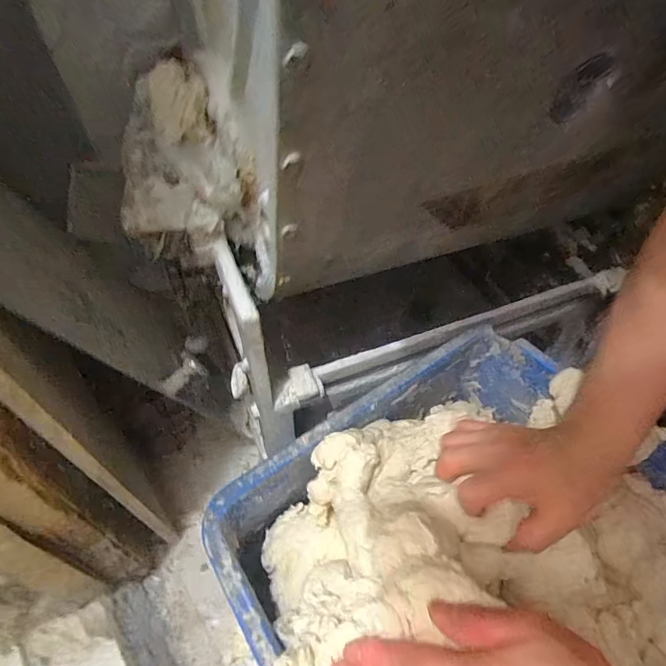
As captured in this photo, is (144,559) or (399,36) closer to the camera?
(399,36)

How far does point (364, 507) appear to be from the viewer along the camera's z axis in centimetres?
35.7

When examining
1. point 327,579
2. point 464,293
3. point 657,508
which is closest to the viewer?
point 327,579

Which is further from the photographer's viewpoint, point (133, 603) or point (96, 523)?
point (133, 603)

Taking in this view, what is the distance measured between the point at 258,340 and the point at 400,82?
237 mm

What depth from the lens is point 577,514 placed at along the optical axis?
0.332 meters

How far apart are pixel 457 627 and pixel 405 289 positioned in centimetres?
73.5

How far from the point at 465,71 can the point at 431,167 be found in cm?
7.9

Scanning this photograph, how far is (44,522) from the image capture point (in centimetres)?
37.8

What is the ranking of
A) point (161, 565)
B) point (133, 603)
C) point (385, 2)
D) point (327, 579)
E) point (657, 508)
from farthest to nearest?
point (161, 565)
point (133, 603)
point (657, 508)
point (327, 579)
point (385, 2)

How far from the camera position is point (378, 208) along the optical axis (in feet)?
1.234

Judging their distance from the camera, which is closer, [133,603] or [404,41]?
[404,41]

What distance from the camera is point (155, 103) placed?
0.360 metres

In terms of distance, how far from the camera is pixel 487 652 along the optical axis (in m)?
0.251

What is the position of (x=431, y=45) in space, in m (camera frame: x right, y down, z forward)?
(0.062, -0.179, 0.264)

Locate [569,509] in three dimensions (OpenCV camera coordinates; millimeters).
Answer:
(185, 138, 332)

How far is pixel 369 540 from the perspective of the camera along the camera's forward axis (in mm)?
327

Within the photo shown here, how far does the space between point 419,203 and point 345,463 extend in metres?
0.250

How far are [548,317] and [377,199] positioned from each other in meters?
0.431

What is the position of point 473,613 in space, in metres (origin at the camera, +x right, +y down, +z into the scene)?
(0.088, 0.176, 0.267)

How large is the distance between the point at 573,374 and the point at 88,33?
0.674 metres

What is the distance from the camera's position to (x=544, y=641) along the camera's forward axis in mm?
245

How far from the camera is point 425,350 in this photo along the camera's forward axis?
0.573m
